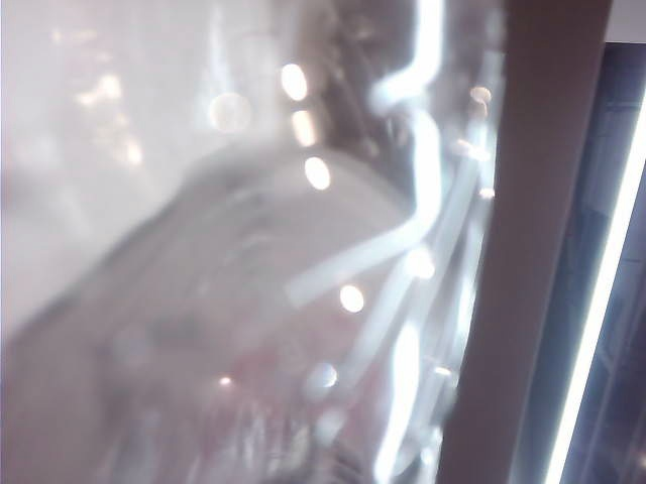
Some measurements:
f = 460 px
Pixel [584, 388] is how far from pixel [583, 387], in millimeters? 34 mm
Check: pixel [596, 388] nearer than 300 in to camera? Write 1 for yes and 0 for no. 1
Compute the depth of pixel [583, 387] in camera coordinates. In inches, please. 126.7 in
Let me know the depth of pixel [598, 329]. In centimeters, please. 313.9 cm
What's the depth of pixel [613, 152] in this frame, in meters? 3.137 m
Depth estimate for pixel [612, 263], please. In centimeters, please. 300.2 cm
